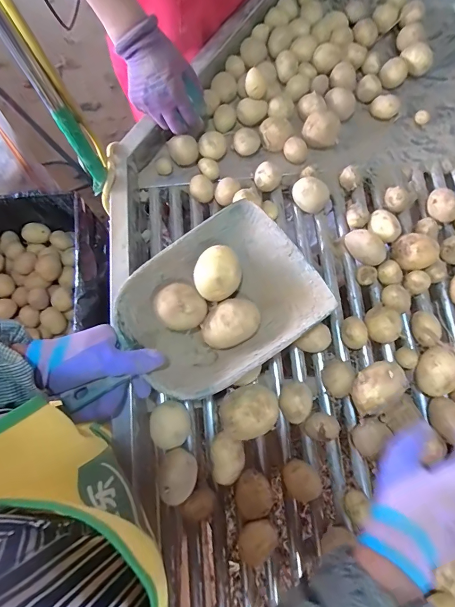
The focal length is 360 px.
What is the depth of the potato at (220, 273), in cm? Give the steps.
Endpoints: (217, 245), (217, 302)
Actual size ≈ 6.8 cm
Size in pixels = 302 - 245 = 57 px
Distance = focal length × actual size / size in pixels = 360 × 6.8 / 57 = 42.9 cm
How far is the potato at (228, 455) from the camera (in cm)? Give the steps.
Endpoints: (223, 431), (223, 485)
Actual size ≈ 6.6 cm
Size in pixels = 485 - 431 = 54 px
Distance = focal length × actual size / size in pixels = 360 × 6.6 / 54 = 44.0 cm
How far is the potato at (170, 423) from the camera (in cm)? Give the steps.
Endpoints: (169, 400), (169, 450)
Actual size ≈ 6.2 cm
Size in pixels = 450 - 400 = 50 px
Distance = focal length × actual size / size in pixels = 360 × 6.2 / 50 = 44.6 cm
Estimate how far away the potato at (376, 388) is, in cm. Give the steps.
Endpoints: (354, 404), (404, 371)
Actual size ≈ 7.2 cm
Size in pixels = √((404 - 354)² + (404 - 371)²) = 60 px
Distance = focal length × actual size / size in pixels = 360 × 7.2 / 60 = 43.2 cm
